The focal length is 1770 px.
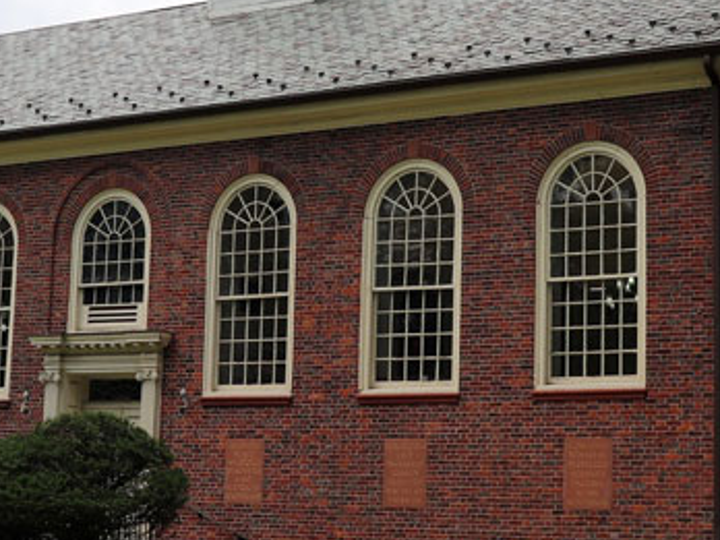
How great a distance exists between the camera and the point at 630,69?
809 inches

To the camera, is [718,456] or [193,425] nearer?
[718,456]

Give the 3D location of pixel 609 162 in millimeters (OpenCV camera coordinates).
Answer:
(2890, -1258, 20880)

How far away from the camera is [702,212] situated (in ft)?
66.0

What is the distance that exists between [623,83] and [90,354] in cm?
835

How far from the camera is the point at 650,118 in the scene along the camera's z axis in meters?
20.6

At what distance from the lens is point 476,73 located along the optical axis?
69.8 feet

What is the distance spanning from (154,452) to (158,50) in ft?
27.0

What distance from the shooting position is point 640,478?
65.6ft

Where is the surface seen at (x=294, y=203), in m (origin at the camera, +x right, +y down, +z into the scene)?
(-0.85, -0.86, 22.94)

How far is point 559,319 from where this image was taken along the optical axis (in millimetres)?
21007

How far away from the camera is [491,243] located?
21.3m

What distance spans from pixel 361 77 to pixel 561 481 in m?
5.80

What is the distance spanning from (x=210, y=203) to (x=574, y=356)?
5589 mm

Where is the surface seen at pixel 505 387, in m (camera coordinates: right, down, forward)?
(1.69, 1.37, 20.97)

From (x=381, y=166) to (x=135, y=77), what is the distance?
5260 mm

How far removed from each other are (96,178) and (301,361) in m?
4.47

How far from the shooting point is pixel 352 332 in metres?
22.2

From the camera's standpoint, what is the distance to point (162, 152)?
24197mm
